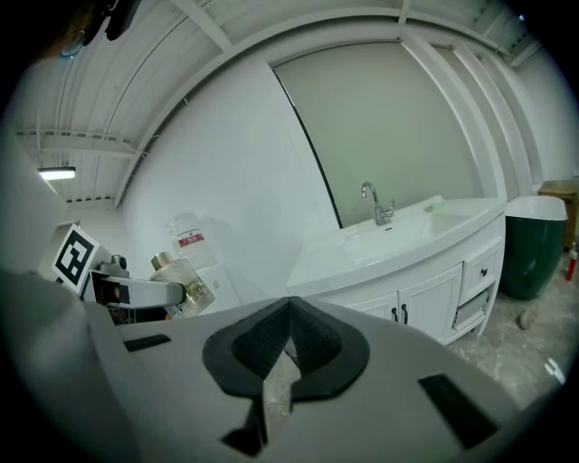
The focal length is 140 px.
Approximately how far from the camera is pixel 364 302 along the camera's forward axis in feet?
1.294

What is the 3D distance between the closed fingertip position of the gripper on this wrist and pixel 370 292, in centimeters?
40.7

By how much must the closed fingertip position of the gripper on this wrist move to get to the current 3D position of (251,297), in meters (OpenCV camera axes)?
(-0.343, 0.527, 0.994)

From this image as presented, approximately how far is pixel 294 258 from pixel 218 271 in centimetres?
64.1

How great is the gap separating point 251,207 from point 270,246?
1.043 feet

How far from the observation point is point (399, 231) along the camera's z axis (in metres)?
0.650

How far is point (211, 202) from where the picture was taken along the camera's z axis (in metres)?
1.060

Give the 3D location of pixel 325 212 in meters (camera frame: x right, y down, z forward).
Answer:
(0.217, -0.113, 0.855)

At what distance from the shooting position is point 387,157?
2.692ft

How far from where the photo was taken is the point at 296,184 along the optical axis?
872mm

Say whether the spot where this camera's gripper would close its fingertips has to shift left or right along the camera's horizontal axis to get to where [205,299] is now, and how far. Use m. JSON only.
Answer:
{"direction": "left", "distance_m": 0.102}

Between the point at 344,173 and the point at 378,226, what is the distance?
456mm

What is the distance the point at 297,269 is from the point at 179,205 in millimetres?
1406

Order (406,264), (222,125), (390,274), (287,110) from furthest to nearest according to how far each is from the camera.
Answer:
(222,125) → (287,110) → (390,274) → (406,264)

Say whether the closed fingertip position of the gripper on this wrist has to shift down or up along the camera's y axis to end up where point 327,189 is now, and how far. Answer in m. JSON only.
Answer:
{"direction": "up", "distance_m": 0.318}

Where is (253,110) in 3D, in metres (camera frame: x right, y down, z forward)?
(-0.296, -0.949, 0.857)

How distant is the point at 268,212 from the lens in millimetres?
948

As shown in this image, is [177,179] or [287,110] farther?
[177,179]

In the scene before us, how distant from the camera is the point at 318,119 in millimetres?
888

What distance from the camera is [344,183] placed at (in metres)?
0.924

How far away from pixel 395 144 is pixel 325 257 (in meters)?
1.020

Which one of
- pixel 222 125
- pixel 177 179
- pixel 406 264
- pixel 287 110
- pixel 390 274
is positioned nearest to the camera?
pixel 406 264

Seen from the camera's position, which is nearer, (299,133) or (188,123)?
(299,133)

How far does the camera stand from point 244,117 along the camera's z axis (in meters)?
0.882

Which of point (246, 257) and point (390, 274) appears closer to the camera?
point (390, 274)

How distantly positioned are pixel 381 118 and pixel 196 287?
4.609 ft

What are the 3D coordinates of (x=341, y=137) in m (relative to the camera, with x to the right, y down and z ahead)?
(0.376, -0.703, 0.875)
